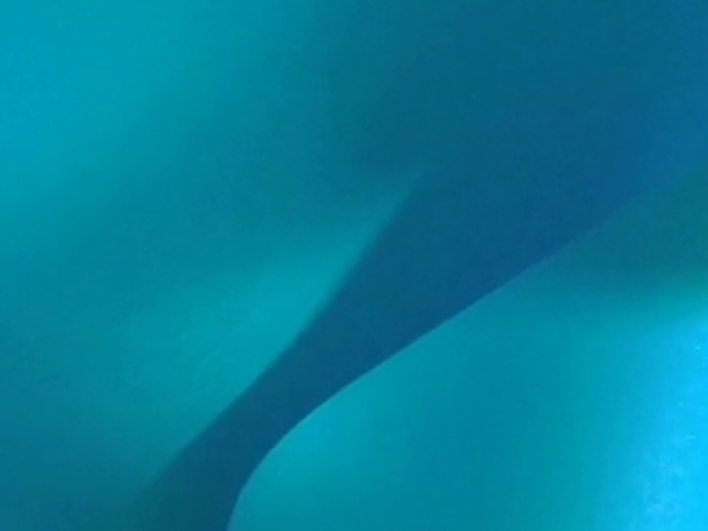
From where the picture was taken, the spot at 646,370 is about 101 mm away.
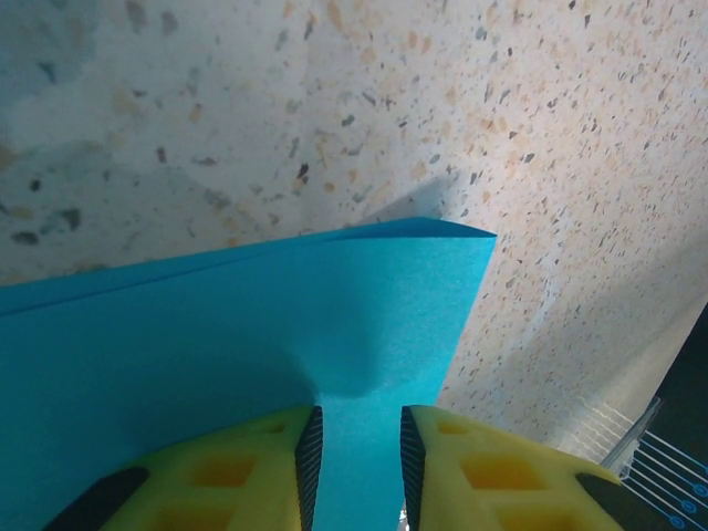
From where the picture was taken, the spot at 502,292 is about 127 mm away.
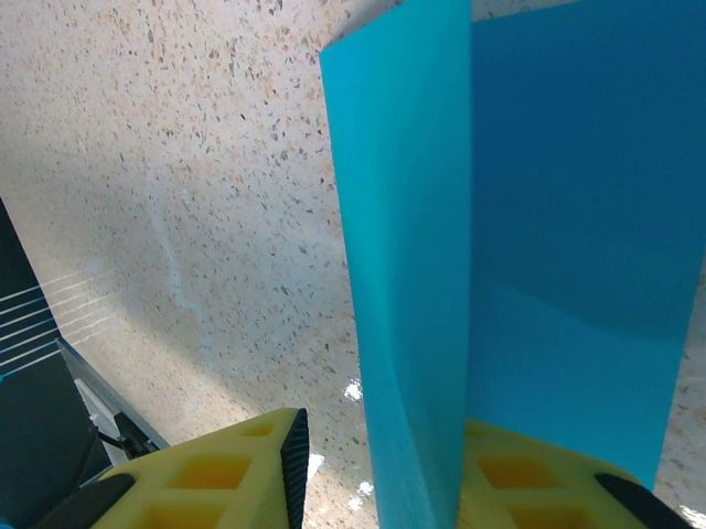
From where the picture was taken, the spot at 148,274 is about 284 mm away.
